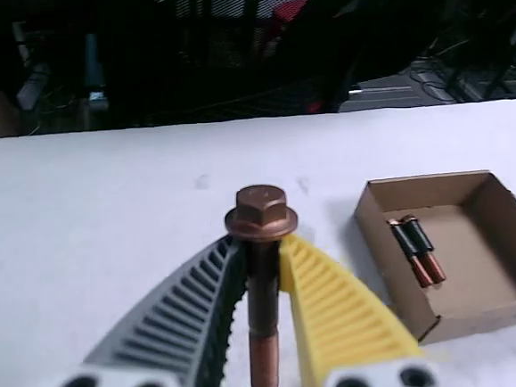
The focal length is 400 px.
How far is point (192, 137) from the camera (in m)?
0.474
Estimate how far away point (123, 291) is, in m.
0.333
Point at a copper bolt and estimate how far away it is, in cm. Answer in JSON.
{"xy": [261, 270], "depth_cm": 11.5}
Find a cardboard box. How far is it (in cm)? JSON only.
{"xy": [393, 284], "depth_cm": 35.9}
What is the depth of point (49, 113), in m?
1.430
